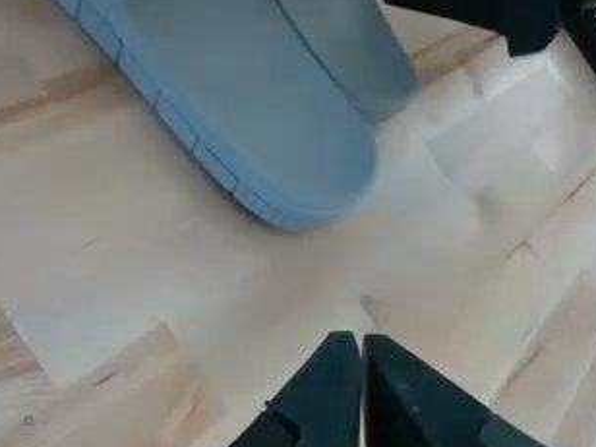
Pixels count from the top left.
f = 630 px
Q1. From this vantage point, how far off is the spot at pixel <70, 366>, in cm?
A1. 22.0

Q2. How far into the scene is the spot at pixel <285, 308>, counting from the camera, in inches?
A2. 11.3

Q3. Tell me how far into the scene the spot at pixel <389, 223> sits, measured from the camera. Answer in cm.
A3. 35.4

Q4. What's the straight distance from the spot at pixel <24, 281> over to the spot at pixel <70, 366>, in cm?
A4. 3.5

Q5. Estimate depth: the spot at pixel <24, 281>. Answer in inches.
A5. 8.8

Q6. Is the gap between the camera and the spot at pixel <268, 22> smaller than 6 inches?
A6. nope

